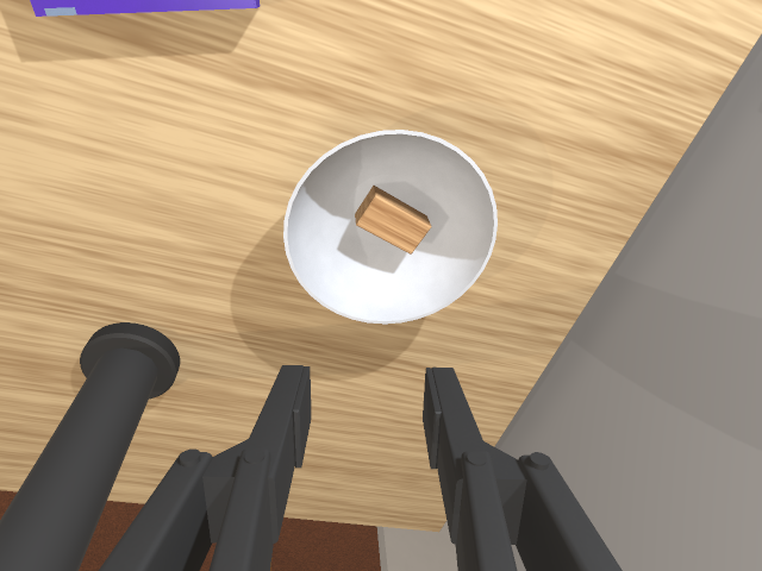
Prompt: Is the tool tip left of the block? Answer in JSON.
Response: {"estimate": true}

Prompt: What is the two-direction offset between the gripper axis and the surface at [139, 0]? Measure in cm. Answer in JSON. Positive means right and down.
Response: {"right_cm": -15.0, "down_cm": -15.6}

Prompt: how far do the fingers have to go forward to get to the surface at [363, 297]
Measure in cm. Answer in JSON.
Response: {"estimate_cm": 27.4}

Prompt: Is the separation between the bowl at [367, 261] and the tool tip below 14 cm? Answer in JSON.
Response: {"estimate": false}

